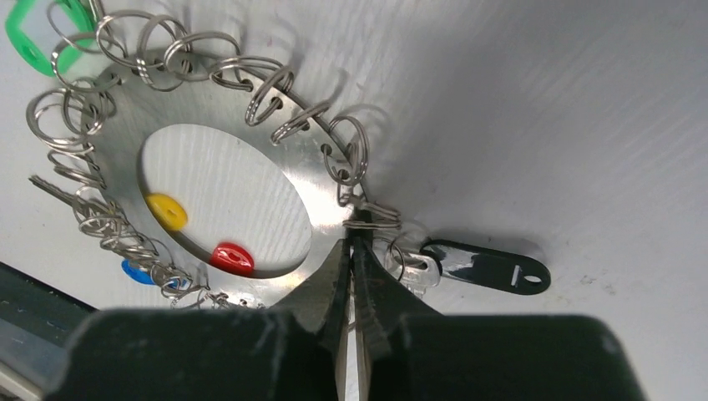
If the green-tagged key near column 32, row 35 were packed so it is in the same image column as the red key near column 232, row 259, would that mean pushing it left? Return JSON.
=> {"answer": "no"}
Suppose a robot must pull the red key near column 232, row 259, not push it, so it lines up with the image centre. Which side of the red key near column 232, row 259 should the gripper hold, right or left? Return JSON.
=> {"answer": "right"}
If the camera had to dodge the yellow key near column 168, row 210, which way should it dodge, right or left? Return JSON.
=> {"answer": "right"}
Suppose the image is cut in two down the middle and only the right piece is saved. Is the green-tagged key near column 32, row 35 in the saved piece? Return JSON.
=> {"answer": "no"}
